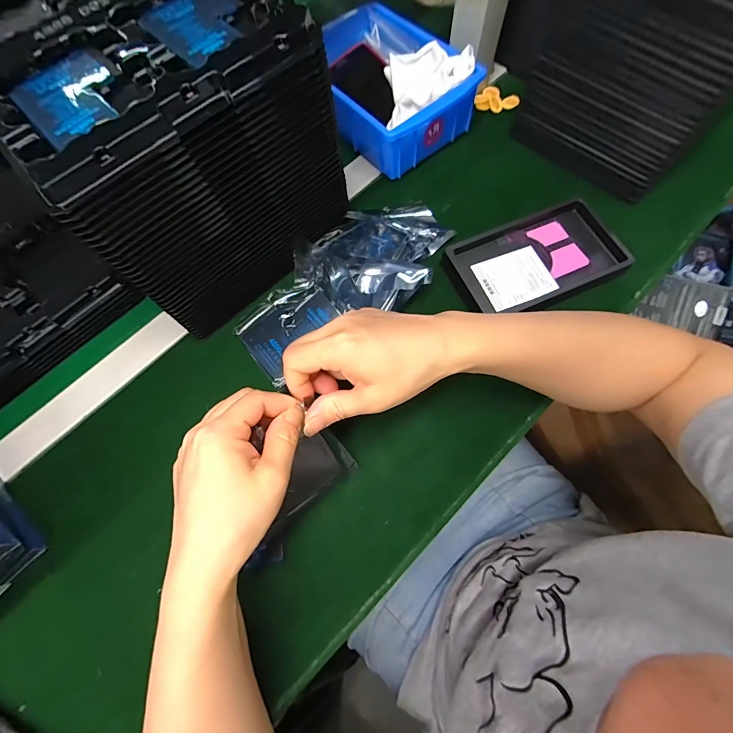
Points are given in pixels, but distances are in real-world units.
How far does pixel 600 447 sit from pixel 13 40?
0.72 metres

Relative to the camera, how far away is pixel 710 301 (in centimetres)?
58.4

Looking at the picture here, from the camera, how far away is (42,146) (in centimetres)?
22.1

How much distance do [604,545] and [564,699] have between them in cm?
10.6

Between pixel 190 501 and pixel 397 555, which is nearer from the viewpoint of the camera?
pixel 190 501

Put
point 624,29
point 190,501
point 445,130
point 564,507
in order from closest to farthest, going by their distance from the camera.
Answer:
point 190,501, point 624,29, point 445,130, point 564,507

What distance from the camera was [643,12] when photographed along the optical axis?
286 mm

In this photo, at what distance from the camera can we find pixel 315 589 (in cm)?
28.8

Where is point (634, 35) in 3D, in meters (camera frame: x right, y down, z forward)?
(0.222, -0.274, 0.300)

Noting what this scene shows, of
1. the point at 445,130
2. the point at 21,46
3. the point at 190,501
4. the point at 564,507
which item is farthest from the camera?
the point at 564,507

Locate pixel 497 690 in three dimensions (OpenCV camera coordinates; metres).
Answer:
(0.086, 0.212, 0.237)

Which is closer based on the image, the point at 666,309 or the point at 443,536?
the point at 443,536

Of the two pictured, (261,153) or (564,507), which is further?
(564,507)

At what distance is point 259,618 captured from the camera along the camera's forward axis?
0.28 metres

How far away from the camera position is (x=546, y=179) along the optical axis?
0.42 metres

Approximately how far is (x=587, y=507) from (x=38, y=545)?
607mm

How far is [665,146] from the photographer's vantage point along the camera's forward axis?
1.099 ft

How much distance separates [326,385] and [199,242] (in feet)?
0.52

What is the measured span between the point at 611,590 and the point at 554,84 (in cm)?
45.3

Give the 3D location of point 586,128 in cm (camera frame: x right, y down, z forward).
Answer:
(22.7, -24.6, 37.3)

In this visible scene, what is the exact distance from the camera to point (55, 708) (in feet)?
0.92

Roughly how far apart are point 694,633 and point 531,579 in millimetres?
118

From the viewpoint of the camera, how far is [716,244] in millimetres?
652
